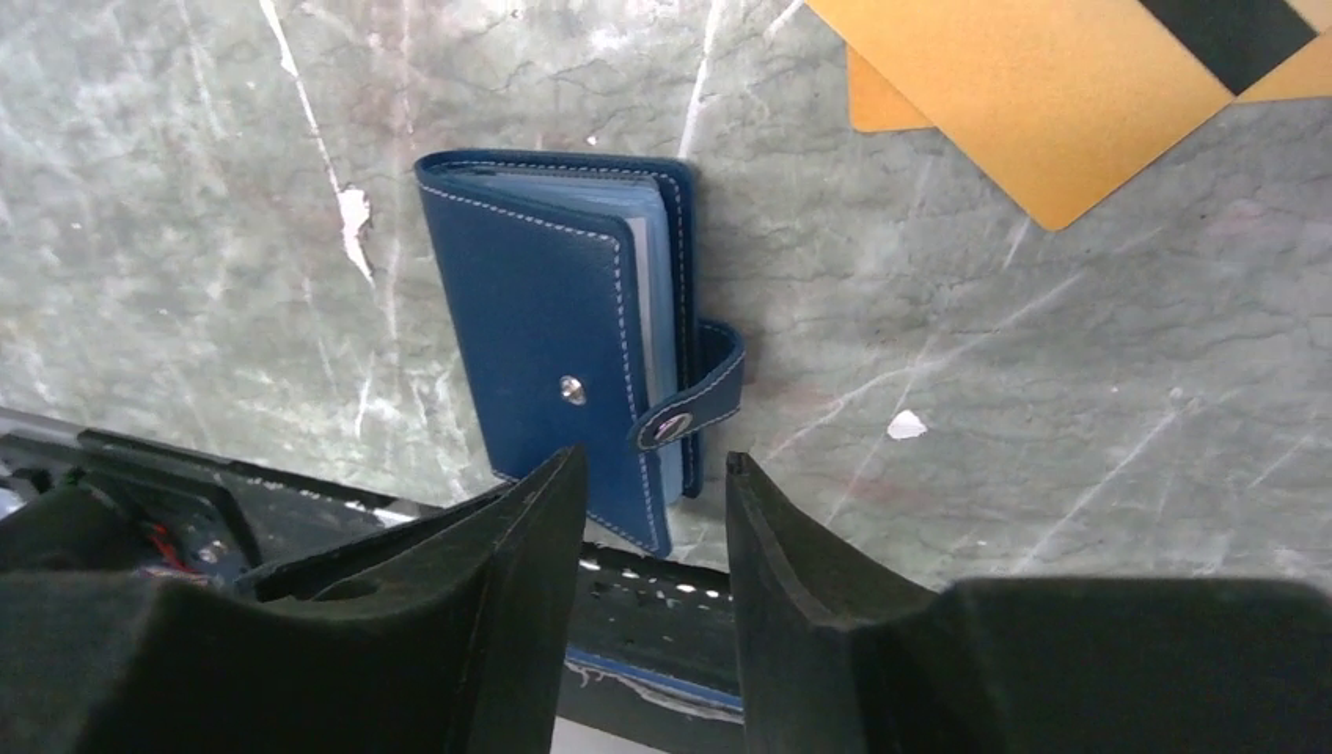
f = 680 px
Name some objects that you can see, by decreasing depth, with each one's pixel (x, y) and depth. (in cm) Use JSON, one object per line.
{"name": "blue leather card holder", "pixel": [569, 278], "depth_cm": 15.8}
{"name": "orange envelope", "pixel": [875, 104], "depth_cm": 14.0}
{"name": "orange envelope", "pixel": [1061, 102], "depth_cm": 12.8}

